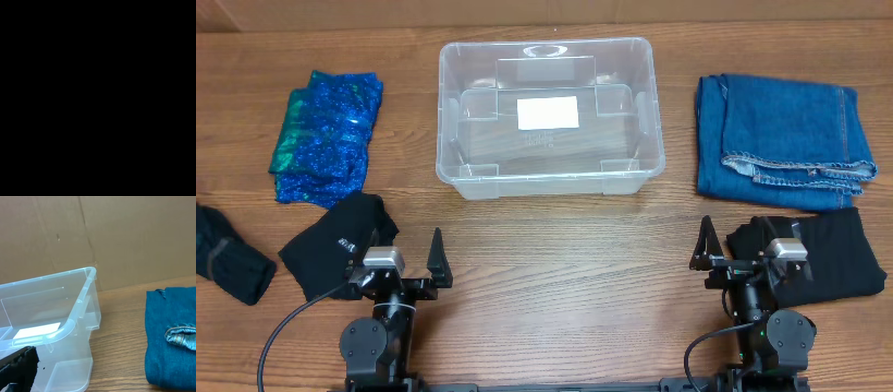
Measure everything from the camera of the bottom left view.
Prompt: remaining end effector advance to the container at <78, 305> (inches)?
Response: 6.9 in

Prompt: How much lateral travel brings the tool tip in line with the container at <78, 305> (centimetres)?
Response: left 6.7 cm

